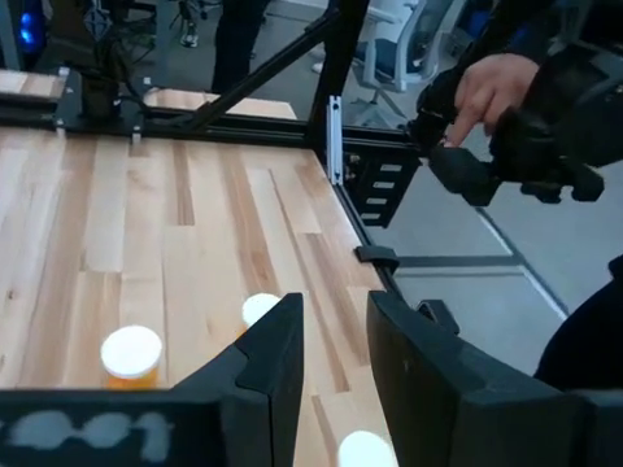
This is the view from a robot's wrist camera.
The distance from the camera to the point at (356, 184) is 86.4 centimeters.
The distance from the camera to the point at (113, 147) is 64.0 centimeters.
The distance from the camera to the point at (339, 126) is 72.5 centimeters.
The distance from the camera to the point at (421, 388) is 7.3 centimeters.
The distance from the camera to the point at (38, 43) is 219.7 centimeters.
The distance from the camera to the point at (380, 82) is 237.6 centimeters.
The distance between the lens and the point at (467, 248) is 217.4 centimeters.
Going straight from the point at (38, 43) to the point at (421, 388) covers 279.2 centimeters.
